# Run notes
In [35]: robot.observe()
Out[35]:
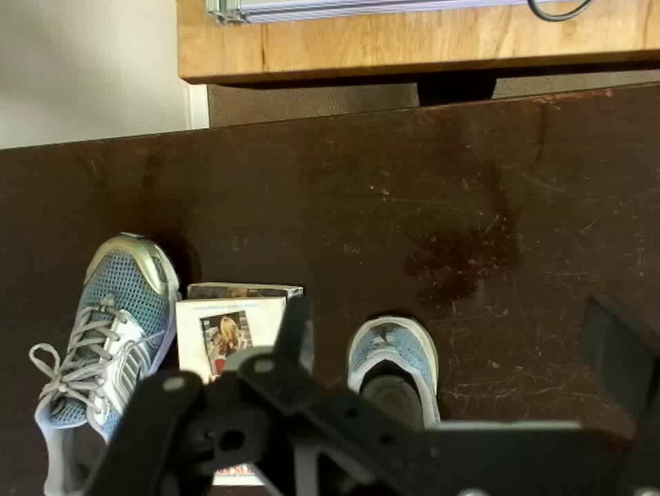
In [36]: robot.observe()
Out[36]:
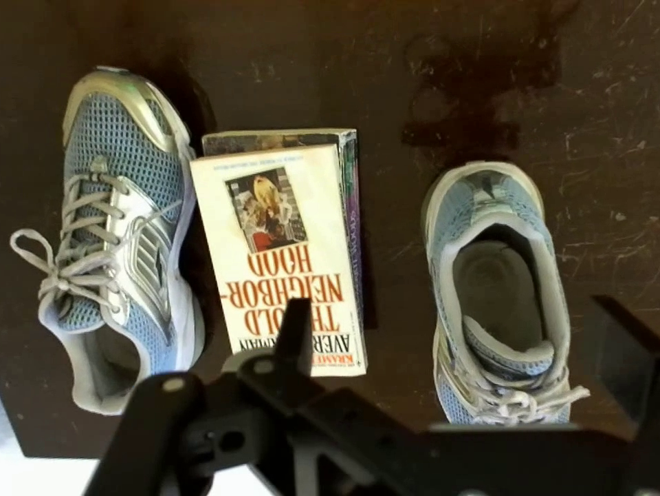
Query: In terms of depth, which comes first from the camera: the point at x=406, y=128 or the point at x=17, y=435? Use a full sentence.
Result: Of the point at x=406, y=128 and the point at x=17, y=435, the lower depth value goes to the point at x=406, y=128.
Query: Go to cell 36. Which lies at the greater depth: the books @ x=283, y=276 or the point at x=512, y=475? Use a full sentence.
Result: Checking the books @ x=283, y=276 against the point at x=512, y=475, the farther from the camera turns out to be the books @ x=283, y=276.
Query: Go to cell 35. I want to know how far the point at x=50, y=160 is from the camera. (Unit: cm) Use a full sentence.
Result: By my estimate, the point at x=50, y=160 is 58.7 cm from the camera.
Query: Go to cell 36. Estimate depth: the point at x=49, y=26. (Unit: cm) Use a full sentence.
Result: The camera is separated from the point at x=49, y=26 by 41.7 cm.
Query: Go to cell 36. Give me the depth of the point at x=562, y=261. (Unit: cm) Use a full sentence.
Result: The point at x=562, y=261 appears at a camera distance of 38.4 cm.
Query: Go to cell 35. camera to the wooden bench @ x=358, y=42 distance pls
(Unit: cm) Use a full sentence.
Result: Measured from the camera, the wooden bench @ x=358, y=42 is 50.8 cm away.
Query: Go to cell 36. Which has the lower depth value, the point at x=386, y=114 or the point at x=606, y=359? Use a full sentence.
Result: Comparing how far the point at x=386, y=114 and the point at x=606, y=359 are from the camera, the nearer is the point at x=606, y=359.
